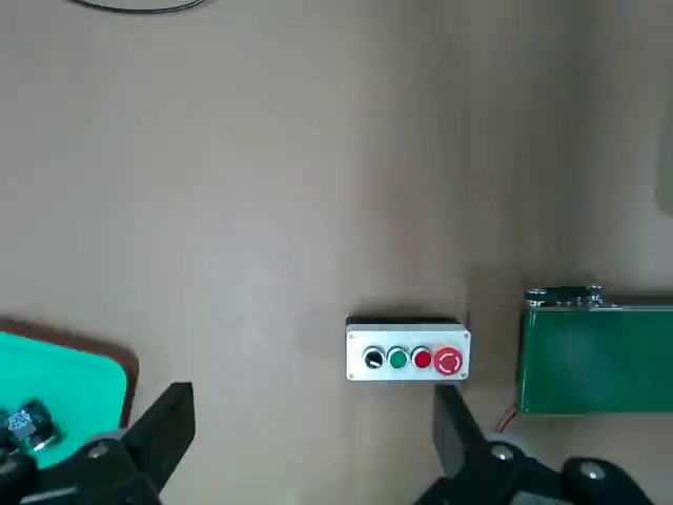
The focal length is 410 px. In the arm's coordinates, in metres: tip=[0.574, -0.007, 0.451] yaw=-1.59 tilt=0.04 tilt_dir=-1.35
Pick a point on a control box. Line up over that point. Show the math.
Control box: pixel (407, 348)
Going straight down, the gripper lands at: (326, 256)
Offset right in the image ≈ 0.109 m
Offset up in the image ≈ -0.121 m
Image right, in the arm's axes = (cos(yaw), sin(yaw)) = (cos(-1.59), sin(-1.59)) = (-0.019, -1.000)
Image up, in the arm's axes = (-sin(yaw), cos(yaw)) = (1.000, -0.019)
Move = offset right × image right + offset up × image up = 0.109 × (-0.019, -1.000) + (-0.121) × (1.000, -0.019) = (-0.123, -0.107) m
Target = tip + move = (0.574, -0.007) + (-0.123, -0.107) = (0.451, -0.114) m
Length of the move = √((-0.123)² + (-0.107)²) = 0.163 m
Lined up before the move (within 0.02 m)? 0.163 ≥ 0.02, so no
